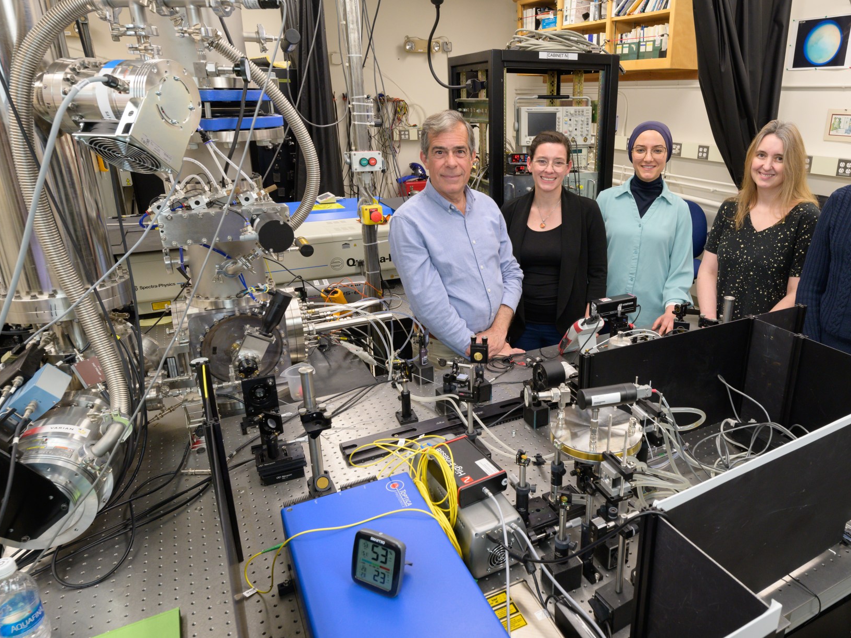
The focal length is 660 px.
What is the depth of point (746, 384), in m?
1.768
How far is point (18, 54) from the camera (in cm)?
126.8
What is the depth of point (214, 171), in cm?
158.6
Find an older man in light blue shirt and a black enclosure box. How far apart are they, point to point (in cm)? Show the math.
Older man in light blue shirt: pixel (455, 247), depth ≈ 221.2 cm
Black enclosure box: pixel (765, 377), depth ≈ 171.0 cm
Difference in the image plane ≈ 93.3 cm
Depth difference = 221.2 - 171.0 = 50.2 cm
Distance = sqrt(difference in the image plane^2 + depth difference^2) = sqrt(93.3^2 + 50.2^2) = 105.9 cm
